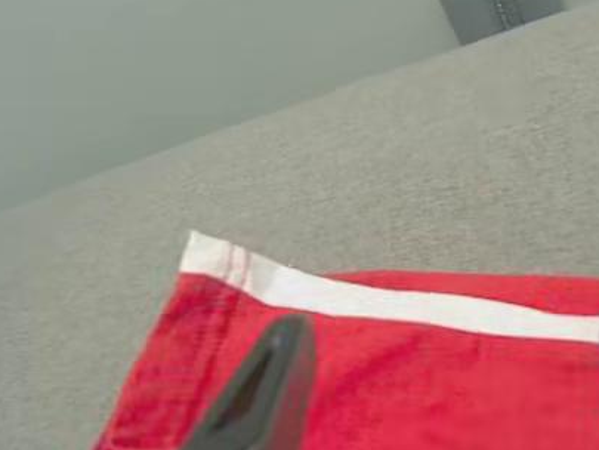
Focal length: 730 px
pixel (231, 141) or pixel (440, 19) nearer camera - pixel (231, 141)
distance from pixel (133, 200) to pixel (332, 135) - 13 cm
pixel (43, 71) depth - 83 cm
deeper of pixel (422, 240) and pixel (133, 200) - pixel (133, 200)
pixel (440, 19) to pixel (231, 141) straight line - 35 cm
